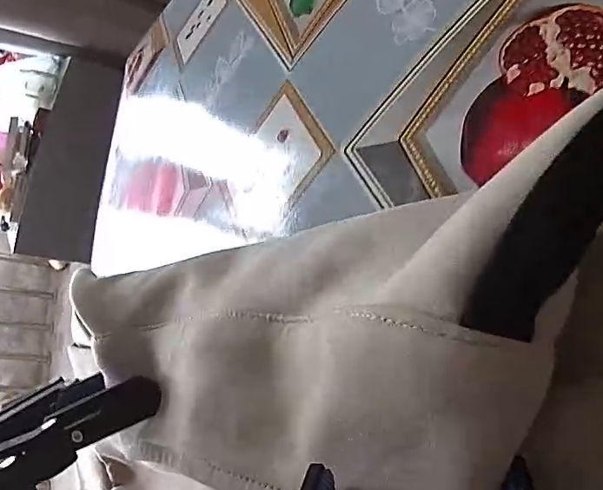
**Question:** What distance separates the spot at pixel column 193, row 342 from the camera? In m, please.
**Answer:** 0.184 m.

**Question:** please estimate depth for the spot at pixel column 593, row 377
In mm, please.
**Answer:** 109 mm.

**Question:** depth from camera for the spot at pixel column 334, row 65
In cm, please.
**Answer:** 24.8 cm.

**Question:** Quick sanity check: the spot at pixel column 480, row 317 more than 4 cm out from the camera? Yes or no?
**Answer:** Yes.

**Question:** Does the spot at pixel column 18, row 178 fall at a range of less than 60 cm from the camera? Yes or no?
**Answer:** No.

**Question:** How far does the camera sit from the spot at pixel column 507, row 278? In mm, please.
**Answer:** 97 mm.

